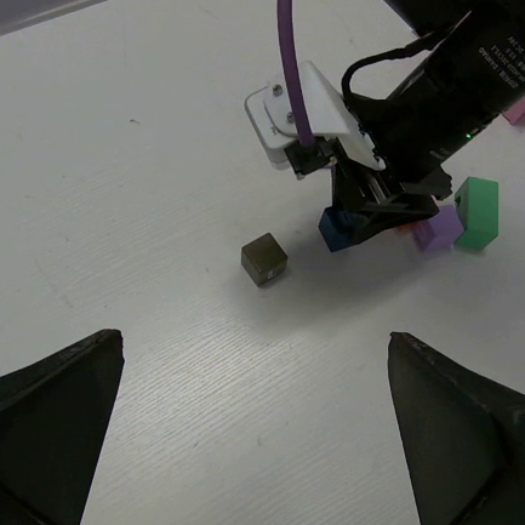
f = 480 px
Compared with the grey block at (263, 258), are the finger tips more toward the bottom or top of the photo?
bottom
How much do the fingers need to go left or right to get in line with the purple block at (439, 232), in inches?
6.0 in to the right
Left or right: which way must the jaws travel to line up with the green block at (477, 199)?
right
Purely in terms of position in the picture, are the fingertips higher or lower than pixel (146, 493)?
higher
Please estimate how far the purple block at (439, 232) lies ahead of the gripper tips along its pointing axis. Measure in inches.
8.8 in
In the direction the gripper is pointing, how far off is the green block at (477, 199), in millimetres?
259 mm
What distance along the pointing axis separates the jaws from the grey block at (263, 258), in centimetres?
18.8 cm
